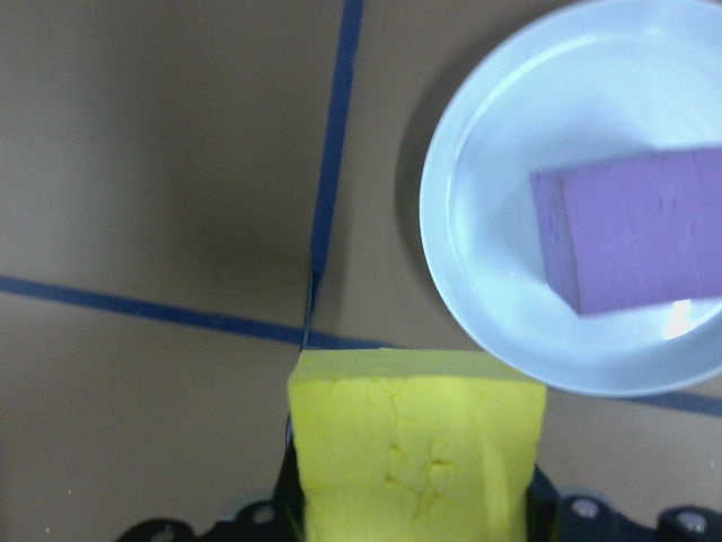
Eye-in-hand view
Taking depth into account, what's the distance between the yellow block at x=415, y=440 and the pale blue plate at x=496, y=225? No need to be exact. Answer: About 0.16 m
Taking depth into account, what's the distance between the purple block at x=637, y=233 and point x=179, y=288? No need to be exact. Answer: About 0.23 m
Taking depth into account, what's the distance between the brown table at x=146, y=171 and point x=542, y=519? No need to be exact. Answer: About 0.25 m
